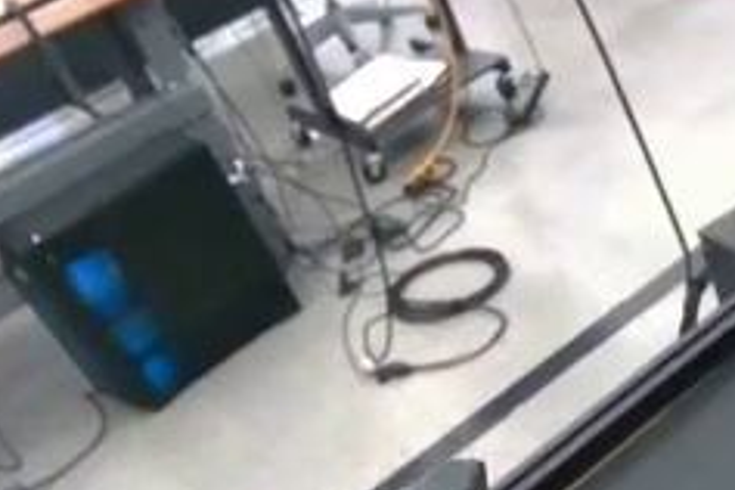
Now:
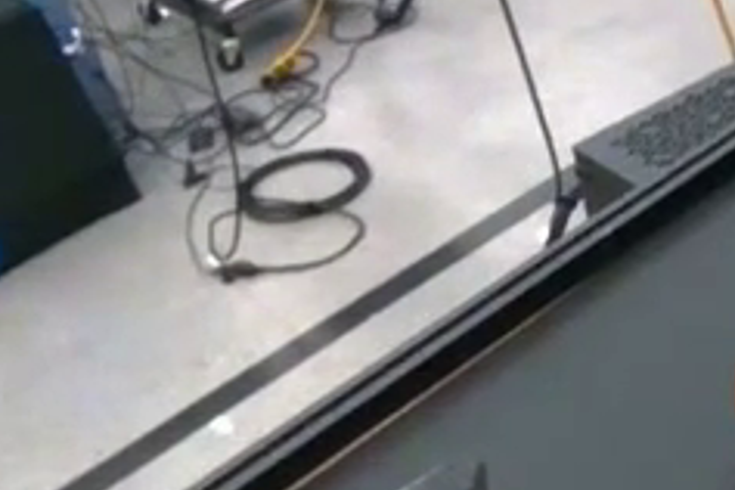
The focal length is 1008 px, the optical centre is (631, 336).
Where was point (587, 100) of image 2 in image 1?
[710, 181]
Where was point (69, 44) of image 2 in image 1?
[233, 174]
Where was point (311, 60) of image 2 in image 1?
[448, 166]
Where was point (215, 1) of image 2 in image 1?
[359, 121]
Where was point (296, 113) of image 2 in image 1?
[437, 216]
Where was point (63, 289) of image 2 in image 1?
[237, 399]
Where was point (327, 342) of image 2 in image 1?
[477, 435]
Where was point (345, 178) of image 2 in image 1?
[486, 275]
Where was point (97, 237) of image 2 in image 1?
[264, 348]
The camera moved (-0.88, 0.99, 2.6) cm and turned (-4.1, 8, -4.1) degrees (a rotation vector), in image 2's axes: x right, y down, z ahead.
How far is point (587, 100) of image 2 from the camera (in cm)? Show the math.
In image 1: (710, 181)
Lens distortion: small
Corrected for the turn = (710, 181) rotated by (4.1, -8, 4.1) degrees = (583, 108)
Disparity in y = 108 − 100 = 8 px, too small to triangulate
Depth ≈ 245.2 cm
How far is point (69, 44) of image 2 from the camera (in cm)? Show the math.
In image 1: (233, 174)
Lens distortion: small
Corrected for the turn = (233, 174) rotated by (4.1, -8, 4.1) degrees = (68, 49)
Disparity in y = 49 − 44 = 5 px, too small to triangulate
Depth ≈ 222.1 cm
